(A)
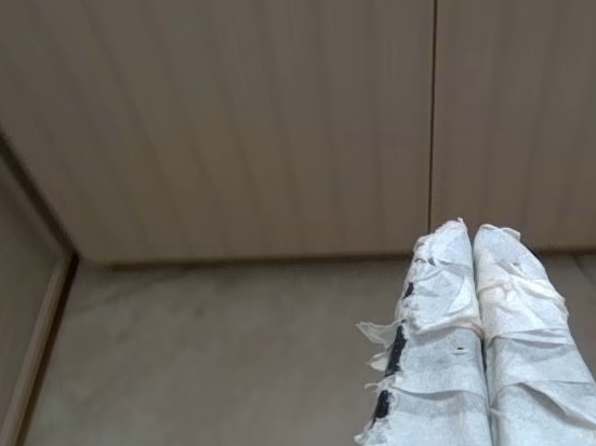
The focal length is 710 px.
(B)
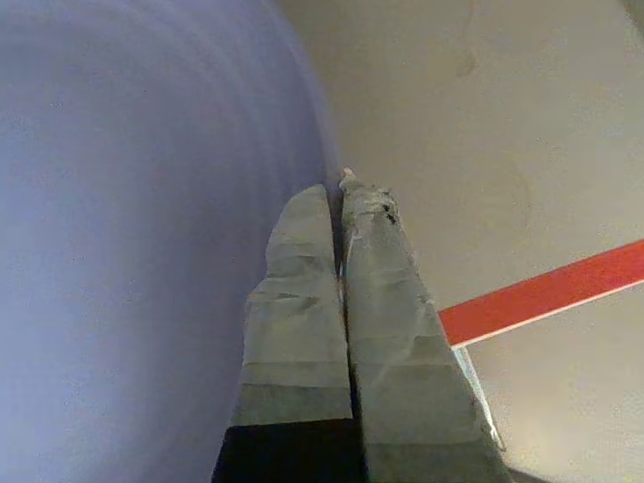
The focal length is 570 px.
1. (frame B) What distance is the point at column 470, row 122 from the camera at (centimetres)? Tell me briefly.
Approximately 16.7 centimeters.
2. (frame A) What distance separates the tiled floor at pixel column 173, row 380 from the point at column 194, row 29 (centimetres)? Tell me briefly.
Looks like 40.8 centimeters.
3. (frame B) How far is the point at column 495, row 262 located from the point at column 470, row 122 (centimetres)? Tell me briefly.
Roughly 4.3 centimeters in a straight line.
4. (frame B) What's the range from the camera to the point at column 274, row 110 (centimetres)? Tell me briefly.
14.6 centimeters.
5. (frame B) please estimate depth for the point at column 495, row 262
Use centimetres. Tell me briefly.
15.5 centimeters.
